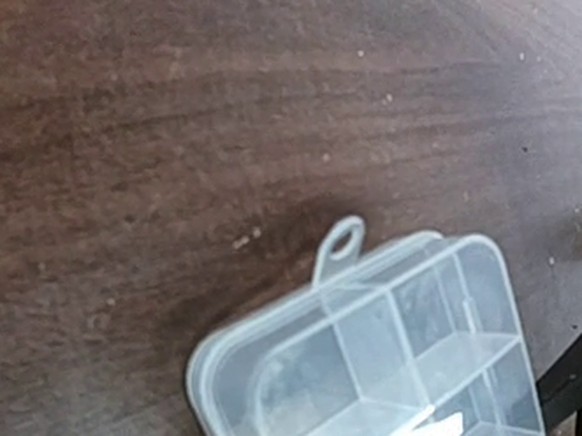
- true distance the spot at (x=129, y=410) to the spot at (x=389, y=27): 12.8 cm
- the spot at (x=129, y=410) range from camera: 8.9 cm
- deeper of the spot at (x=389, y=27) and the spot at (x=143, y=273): the spot at (x=389, y=27)
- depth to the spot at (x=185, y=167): 10.7 cm
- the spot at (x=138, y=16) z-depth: 10.5 cm
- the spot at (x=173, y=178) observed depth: 10.5 cm
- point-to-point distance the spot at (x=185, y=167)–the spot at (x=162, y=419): 4.5 cm
